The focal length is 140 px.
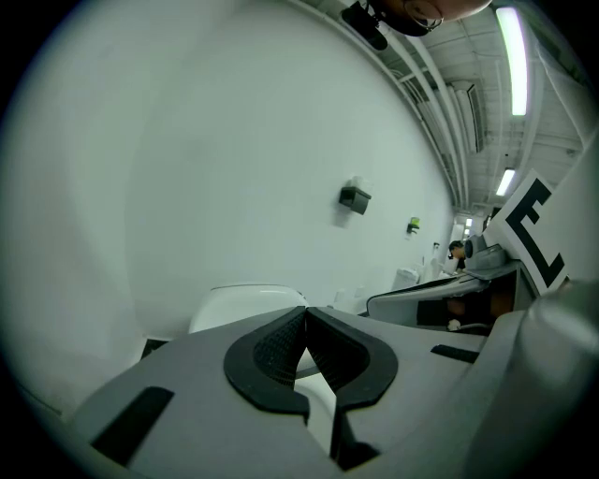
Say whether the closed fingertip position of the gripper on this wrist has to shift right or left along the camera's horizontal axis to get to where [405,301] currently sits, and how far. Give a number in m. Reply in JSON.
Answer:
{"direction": "right", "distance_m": 0.084}

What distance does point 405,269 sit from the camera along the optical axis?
89.7 centimetres

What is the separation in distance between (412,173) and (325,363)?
6.273ft

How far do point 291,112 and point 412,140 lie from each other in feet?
5.13

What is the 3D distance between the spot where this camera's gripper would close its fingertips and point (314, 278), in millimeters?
795

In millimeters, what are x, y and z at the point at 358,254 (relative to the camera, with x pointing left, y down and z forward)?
(-429, 127, 1044)

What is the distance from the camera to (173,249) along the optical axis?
47.3cm

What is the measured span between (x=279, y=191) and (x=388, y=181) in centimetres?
98.8

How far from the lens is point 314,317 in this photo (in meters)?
0.09

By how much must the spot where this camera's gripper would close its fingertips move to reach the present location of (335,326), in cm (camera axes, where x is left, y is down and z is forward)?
(-1.1, -0.2, -3.7)

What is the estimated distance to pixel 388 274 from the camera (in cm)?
140.5

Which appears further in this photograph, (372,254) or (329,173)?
(372,254)

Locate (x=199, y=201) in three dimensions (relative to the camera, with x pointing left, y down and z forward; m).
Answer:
(0.421, -0.151, 0.494)

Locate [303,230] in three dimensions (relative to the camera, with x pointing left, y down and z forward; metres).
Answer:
(-0.003, -0.042, 0.761)

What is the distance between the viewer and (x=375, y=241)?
1.13 m

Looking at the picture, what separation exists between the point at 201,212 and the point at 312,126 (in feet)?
2.29

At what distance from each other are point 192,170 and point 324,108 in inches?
30.51

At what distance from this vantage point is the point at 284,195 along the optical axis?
66.8 cm

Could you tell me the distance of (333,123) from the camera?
70.5cm

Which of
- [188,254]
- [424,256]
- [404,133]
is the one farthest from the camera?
[424,256]

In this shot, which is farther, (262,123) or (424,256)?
(424,256)

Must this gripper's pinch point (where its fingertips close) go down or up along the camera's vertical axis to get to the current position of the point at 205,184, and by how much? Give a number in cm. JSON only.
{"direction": "up", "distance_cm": 27.3}

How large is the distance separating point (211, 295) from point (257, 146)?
0.61 metres

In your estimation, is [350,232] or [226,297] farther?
[350,232]

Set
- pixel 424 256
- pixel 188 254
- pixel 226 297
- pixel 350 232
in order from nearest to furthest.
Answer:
pixel 226 297
pixel 188 254
pixel 350 232
pixel 424 256

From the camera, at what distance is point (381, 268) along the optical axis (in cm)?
128.1

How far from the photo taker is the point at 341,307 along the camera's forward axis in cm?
108.9
